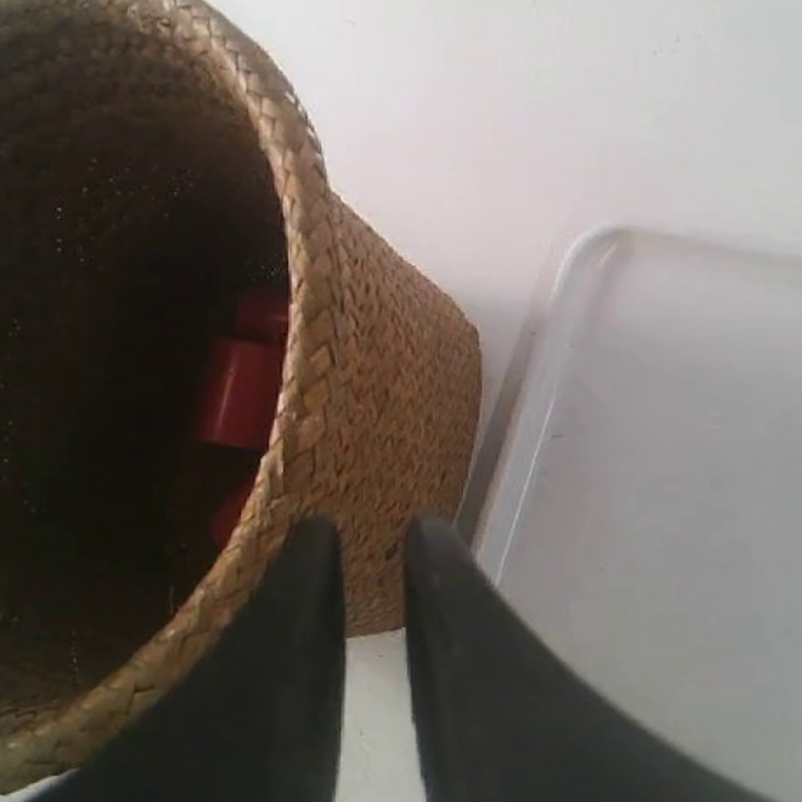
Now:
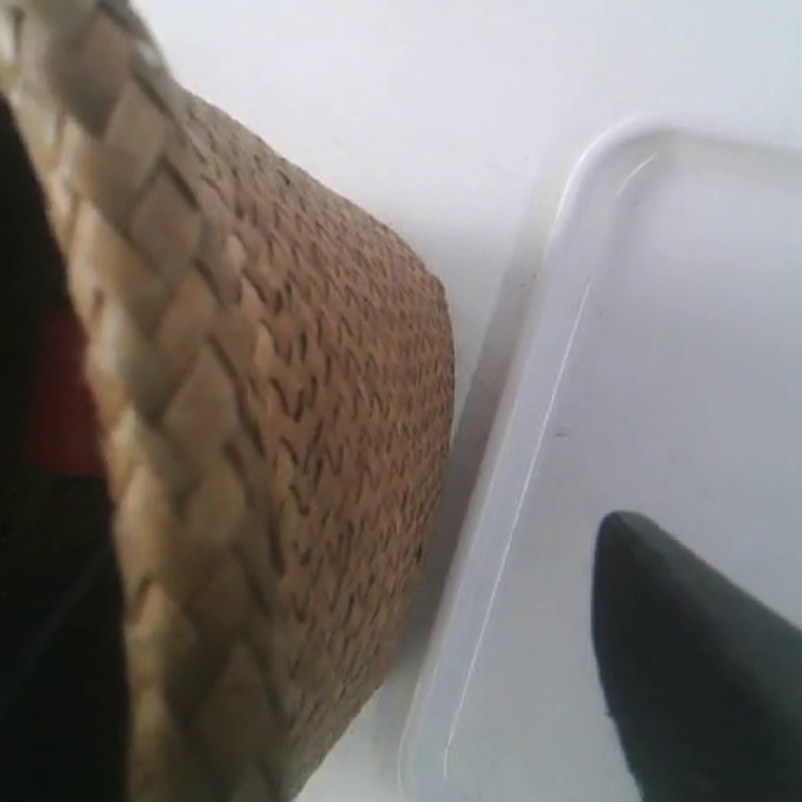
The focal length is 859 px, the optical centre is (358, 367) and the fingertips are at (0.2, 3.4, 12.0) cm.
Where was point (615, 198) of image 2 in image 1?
[591, 276]
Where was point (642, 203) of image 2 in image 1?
[609, 278]
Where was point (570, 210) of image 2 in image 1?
[563, 284]
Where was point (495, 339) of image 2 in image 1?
[512, 374]
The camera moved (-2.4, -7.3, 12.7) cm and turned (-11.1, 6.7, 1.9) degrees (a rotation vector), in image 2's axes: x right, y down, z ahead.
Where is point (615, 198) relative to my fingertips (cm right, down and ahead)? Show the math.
Match in image 1: (591, 276)
Lens distortion: small
Corrected for the turn = (591, 276) rotated by (11.1, -6.7, -1.9) degrees = (487, 100)
Disparity in x = 487 − 615 = -128 px
Pixels from centre = 487 − 358 = 129 px
Depth = (focal length × move right − pixels from centre × move ahead) / disparity = (859 × (-2.4) − 129 × 12.7) / (-128) = (-2061.6 − 1638.3) / (-128) = -3699.9 / (-128) = 28.9 cm
Right of the camera = (x − centre x) × depth / focal length = (615 − 358) × 28.9 / 859 = 8.6 cm
Down from the camera = (y − centre y) × depth / focal length = (198 − 367) × 28.9 / 859 = -5.7 cm
Offset = (right, down, depth) − fingertips = (8.6, -5.7, 28.9) − (0.2, 3.4, 12.0) = (8.4, -9.1, 16.9) cm
Between the fingers? no
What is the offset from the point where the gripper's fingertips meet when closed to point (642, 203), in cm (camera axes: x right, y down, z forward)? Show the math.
Match in image 1: (609, 278)
Lens distortion: small
Corrected for the turn = (609, 278) rotated by (11.1, -6.7, -1.9) degrees = (505, 102)
Disparity in x = 505 − 642 = -137 px
Pixels from centre = 505 − 358 = 147 px
Depth = (focal length × move right − pixels from centre × move ahead) / disparity = (859 × (-2.4) − 147 × 12.7) / (-137) = (-2061.6 − 1866.9) / (-137) = -3928.5 / (-137) = 28.7 cm
Right of the camera = (x − centre x) × depth / focal length = (642 − 358) × 28.7 / 859 = 9.5 cm
Down from the camera = (y − centre y) × depth / focal length = (203 − 367) × 28.7 / 859 = -5.5 cm
Offset = (right, down, depth) − fingertips = (9.5, -5.5, 28.7) − (0.2, 3.4, 12.0) = (9.3, -8.9, 16.7) cm
Between the fingers? no
